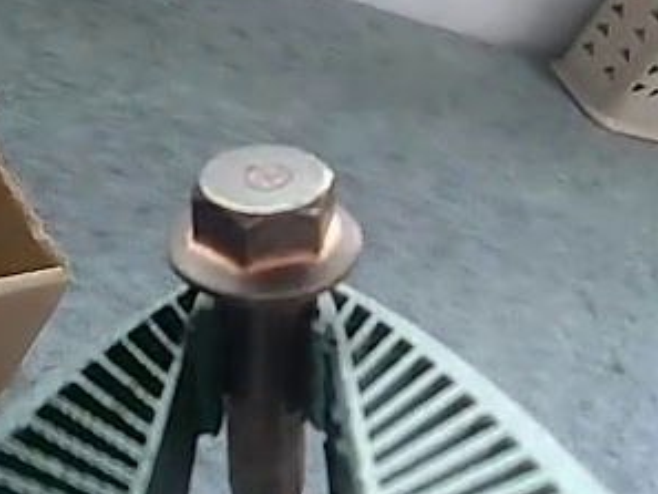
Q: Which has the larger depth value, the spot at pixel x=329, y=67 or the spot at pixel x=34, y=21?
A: spot at pixel x=329, y=67
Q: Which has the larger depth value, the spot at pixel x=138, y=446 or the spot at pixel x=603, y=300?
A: spot at pixel x=603, y=300
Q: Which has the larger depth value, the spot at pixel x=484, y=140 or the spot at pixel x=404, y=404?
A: spot at pixel x=484, y=140
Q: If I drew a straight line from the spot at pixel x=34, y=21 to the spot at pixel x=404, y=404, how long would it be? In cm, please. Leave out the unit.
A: 35.2
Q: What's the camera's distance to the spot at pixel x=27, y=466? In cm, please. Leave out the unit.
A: 9.7
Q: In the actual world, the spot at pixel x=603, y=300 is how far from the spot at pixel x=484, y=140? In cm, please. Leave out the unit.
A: 11.5
